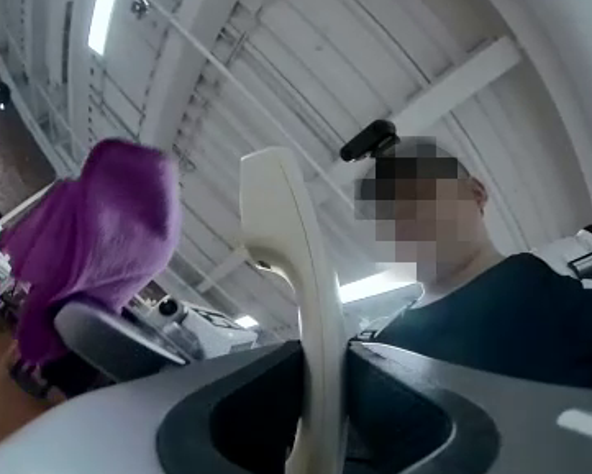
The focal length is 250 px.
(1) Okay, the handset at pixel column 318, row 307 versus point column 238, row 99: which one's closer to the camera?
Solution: The handset at pixel column 318, row 307, by the look of it.
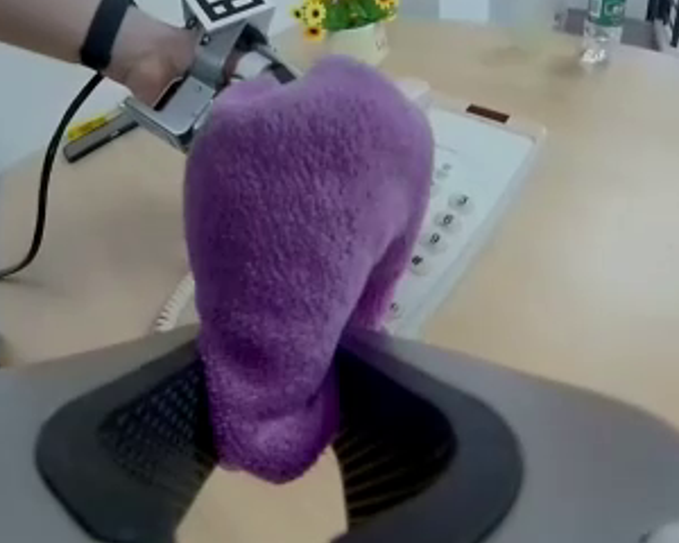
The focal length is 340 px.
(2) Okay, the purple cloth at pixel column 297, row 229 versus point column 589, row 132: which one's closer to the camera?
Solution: The purple cloth at pixel column 297, row 229, by the look of it.
